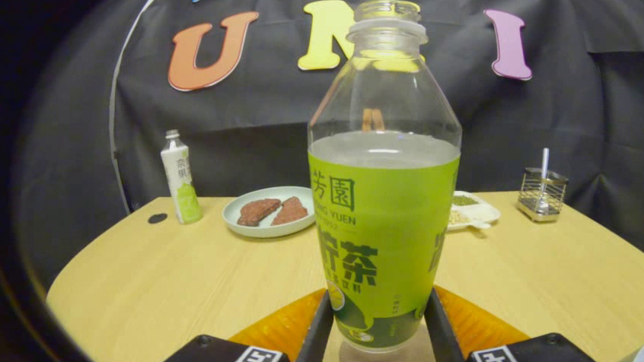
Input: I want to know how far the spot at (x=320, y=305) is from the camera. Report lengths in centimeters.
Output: 12 centimeters
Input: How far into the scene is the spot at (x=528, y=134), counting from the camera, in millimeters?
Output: 529 millimeters
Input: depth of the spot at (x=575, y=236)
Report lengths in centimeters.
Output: 25 centimeters
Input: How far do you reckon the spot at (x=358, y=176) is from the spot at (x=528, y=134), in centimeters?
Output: 76 centimeters
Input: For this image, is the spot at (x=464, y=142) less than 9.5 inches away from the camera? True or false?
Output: False
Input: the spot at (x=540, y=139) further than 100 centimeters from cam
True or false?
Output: False
